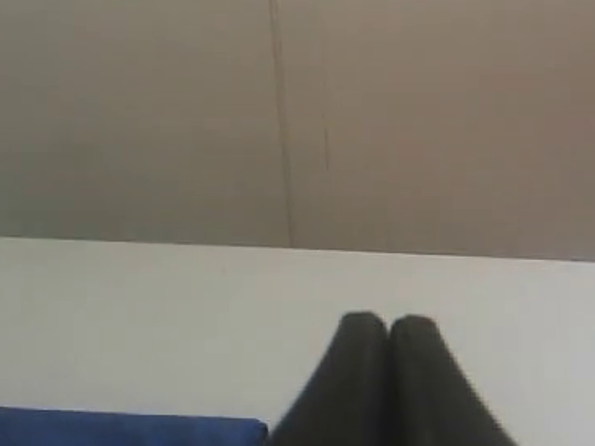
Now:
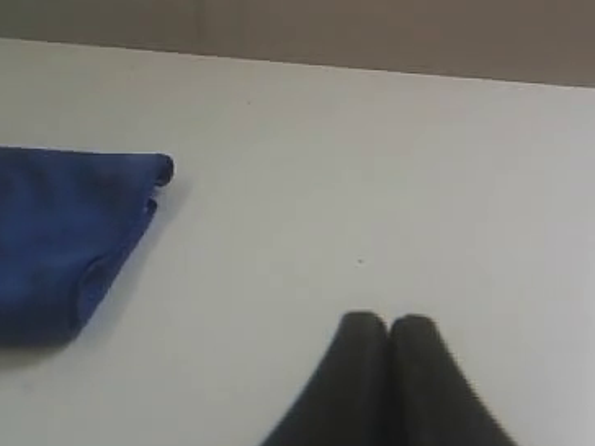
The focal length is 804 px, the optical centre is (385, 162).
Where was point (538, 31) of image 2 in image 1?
out of view
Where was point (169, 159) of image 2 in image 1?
[263, 426]
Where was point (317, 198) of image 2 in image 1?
out of view
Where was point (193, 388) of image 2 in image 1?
out of view
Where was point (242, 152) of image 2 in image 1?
hidden
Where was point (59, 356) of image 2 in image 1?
out of view
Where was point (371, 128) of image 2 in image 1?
[464, 341]
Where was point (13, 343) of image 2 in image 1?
out of view
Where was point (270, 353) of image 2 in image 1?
out of view
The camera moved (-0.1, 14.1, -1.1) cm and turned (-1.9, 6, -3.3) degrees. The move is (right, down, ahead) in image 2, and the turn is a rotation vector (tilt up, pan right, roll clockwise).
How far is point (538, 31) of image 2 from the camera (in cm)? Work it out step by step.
Match in image 1: out of view, so can't triangulate
Depth by eye ~ 86.6 cm
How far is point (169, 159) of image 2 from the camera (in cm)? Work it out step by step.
Match in image 1: (263, 426)
Lens distortion: small
Corrected for the turn = (263, 426) rotated by (1.9, -6, 3.3) degrees = (162, 392)
Shift in y = 392 - 159 = 233 px
Pixels from centre = 392 - 162 = 230 px
Depth = (focal length * move down - pixels from centre * move ahead) / shift = (804 * 14.1 - 230 * (-1.1)) / 233 = (11336.4 - (-253)) / 233 = 11589.4 / 233 = 49.7 cm
